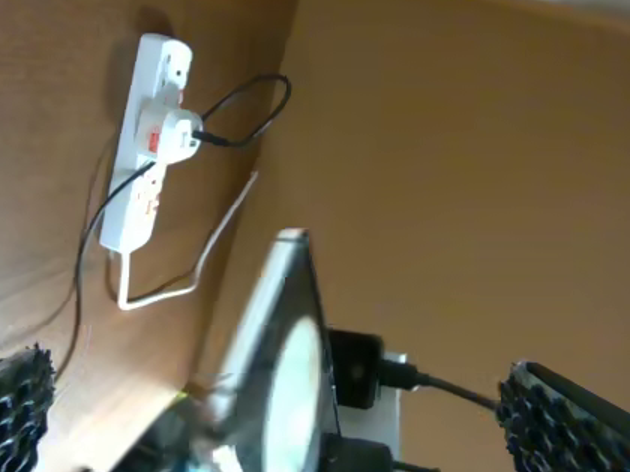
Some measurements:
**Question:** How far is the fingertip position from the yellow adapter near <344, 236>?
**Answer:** I don't see any yellow adapter in this image.

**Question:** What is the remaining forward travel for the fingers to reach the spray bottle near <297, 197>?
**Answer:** I can't see the spray bottle here.

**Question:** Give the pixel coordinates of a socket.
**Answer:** <132, 213>

